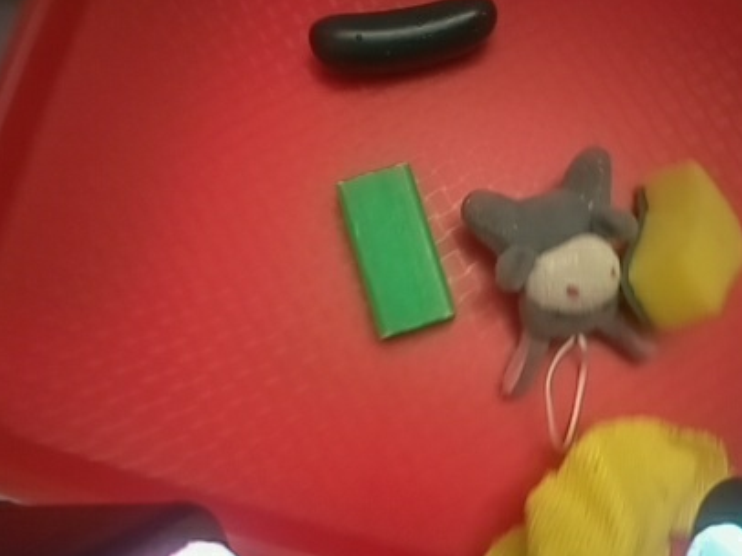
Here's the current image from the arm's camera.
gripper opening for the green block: 3 centimeters
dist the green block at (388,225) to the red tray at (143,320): 10 centimeters
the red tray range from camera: 23 centimeters
